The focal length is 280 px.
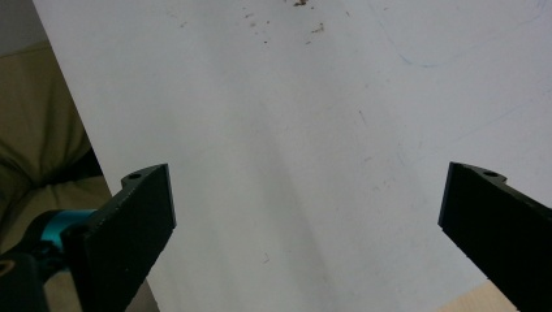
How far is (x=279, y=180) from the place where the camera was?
10.06 inches

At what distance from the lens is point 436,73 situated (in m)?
0.27

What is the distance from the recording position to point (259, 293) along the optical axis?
24.1cm

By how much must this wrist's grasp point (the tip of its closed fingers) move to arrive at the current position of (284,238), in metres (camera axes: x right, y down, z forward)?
(-0.001, 0.066, 0.136)

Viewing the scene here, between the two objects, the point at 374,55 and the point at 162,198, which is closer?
the point at 162,198

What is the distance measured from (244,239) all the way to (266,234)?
2.0cm

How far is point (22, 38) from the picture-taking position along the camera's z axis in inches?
16.69

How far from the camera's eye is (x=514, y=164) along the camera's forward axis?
0.862 feet

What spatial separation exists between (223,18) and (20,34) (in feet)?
1.20

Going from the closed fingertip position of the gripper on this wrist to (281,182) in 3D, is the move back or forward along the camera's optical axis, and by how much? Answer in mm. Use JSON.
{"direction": "forward", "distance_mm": 143}

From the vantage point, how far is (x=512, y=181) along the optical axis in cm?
26.1

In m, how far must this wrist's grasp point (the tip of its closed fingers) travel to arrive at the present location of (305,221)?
0.15

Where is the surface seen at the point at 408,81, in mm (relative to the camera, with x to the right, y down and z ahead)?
(128, -72, 272)

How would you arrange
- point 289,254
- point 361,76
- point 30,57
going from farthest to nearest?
point 30,57
point 361,76
point 289,254

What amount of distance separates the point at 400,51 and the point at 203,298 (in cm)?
29.2

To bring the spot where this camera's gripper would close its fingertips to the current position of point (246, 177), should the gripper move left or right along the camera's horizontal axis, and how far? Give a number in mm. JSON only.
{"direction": "left", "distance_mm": 35}

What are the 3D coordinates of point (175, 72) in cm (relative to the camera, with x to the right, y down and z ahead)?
(-9.5, -7.9, 26.8)

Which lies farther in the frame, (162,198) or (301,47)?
(301,47)

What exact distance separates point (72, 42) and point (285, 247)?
28.0 cm

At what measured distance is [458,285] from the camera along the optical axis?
0.811 ft

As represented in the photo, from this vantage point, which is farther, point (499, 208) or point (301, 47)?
point (301, 47)

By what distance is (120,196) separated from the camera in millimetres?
75

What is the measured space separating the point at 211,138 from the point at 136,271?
190 millimetres

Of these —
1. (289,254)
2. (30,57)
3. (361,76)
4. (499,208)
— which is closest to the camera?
(499,208)

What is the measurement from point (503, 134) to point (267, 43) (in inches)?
9.49

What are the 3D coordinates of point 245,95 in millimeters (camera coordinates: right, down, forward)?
(-28, -56, 266)

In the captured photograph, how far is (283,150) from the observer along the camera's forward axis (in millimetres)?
259
